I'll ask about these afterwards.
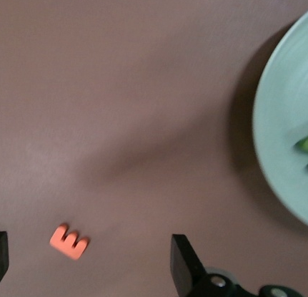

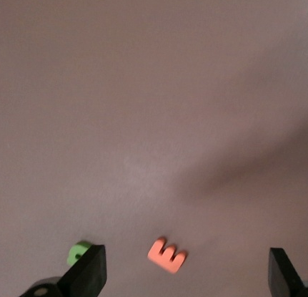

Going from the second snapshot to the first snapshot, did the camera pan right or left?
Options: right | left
right

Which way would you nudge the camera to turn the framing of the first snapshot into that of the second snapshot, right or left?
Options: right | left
left

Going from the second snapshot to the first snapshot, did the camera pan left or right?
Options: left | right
right

